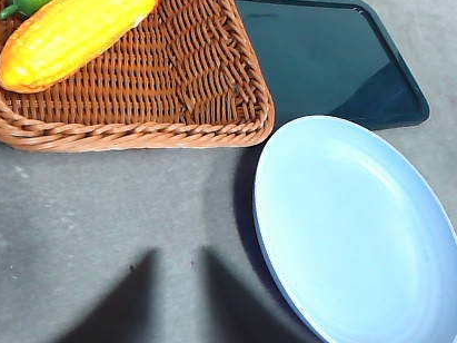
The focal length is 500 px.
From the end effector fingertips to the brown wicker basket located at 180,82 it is 28.0 cm.
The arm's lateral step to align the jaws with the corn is 6.9 cm to the left.
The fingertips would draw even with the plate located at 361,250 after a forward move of 24.7 cm.
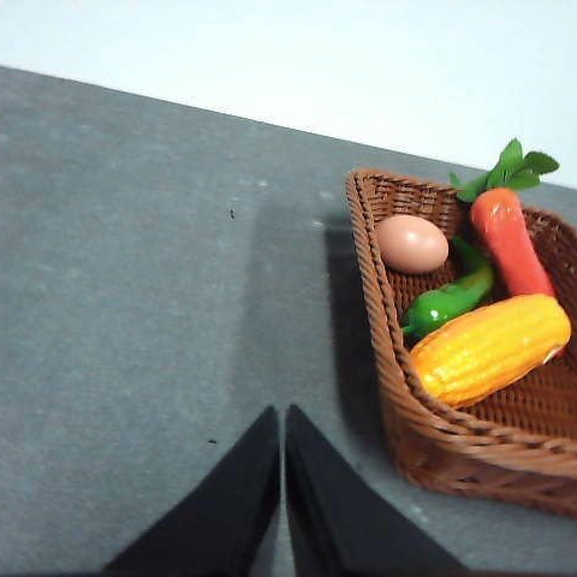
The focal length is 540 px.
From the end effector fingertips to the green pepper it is 23.9 cm.
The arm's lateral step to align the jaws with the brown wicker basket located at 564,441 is 11.4 cm to the right.
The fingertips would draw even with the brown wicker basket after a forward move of 8.3 cm.
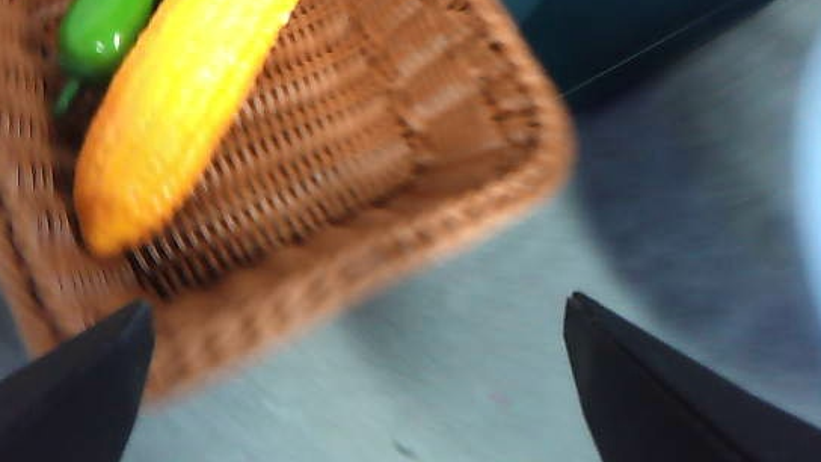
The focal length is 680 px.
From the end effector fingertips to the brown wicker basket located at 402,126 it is 18.7 cm.
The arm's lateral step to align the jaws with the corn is 6.7 cm to the left.
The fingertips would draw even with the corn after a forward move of 13.4 cm.
